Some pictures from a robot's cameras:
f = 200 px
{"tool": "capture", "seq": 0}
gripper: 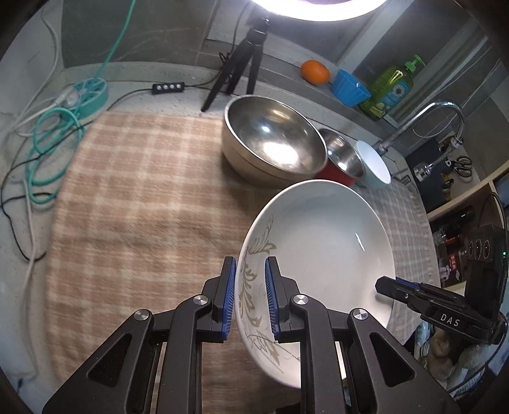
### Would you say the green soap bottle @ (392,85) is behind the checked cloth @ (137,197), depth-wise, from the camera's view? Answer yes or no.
yes

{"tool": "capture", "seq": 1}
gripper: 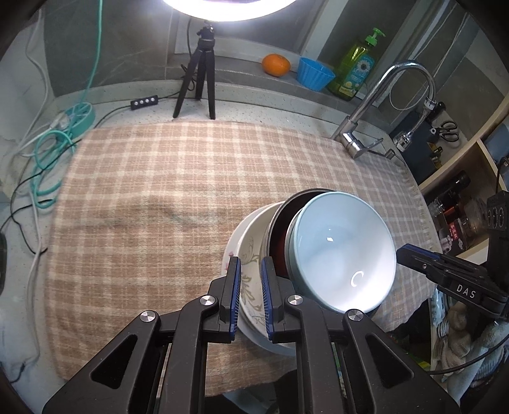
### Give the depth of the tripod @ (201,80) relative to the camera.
354 mm

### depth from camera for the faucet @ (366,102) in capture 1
332 mm

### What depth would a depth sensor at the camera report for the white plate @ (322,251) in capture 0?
159 mm

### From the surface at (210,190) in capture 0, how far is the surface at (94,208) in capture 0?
145 mm

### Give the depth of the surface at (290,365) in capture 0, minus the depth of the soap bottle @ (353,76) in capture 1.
-311 mm

